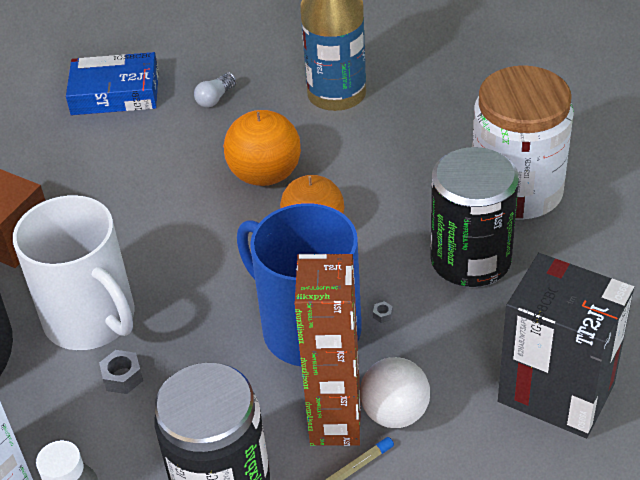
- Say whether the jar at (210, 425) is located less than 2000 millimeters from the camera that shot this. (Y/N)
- Y
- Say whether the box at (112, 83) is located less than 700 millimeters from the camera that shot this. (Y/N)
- N
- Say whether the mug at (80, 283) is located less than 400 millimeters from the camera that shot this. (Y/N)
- N
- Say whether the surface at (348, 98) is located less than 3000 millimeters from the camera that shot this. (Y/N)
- Y
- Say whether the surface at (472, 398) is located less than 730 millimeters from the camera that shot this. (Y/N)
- N
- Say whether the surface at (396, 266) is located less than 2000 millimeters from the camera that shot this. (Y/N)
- Y
